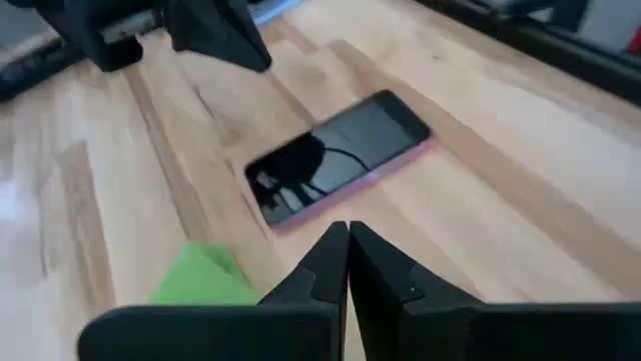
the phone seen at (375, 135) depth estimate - 28 cm
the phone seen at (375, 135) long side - 15 cm
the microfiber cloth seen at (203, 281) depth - 21 cm
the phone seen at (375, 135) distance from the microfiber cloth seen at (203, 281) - 17 cm
